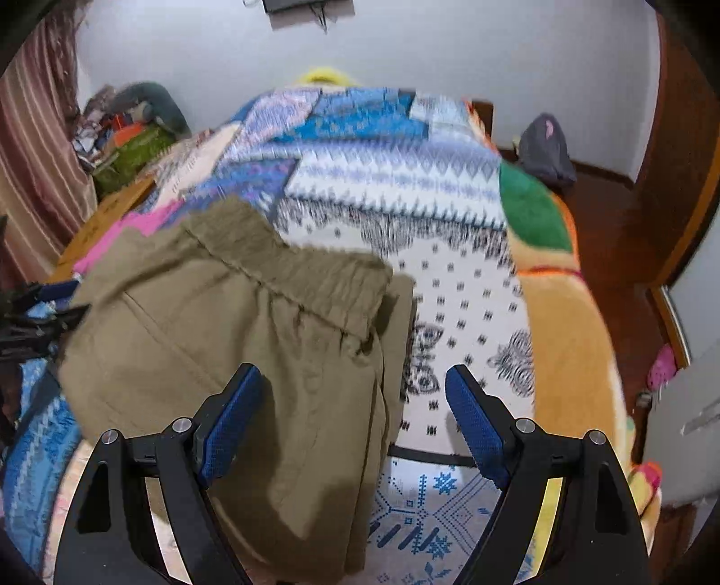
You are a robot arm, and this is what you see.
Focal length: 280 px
Query: What's the camera-distance offset of the grey bag at pixel (545, 149) beyond the pants at pixel (225, 324)?
Result: 0.825 metres.
Query: Is point (352, 64) less than 2 metres out from the lens? Yes or no?
Result: Yes.
Query: Are the camera and point (447, 492) separated by more than 0.06 metres? Yes or no?
Result: Yes.
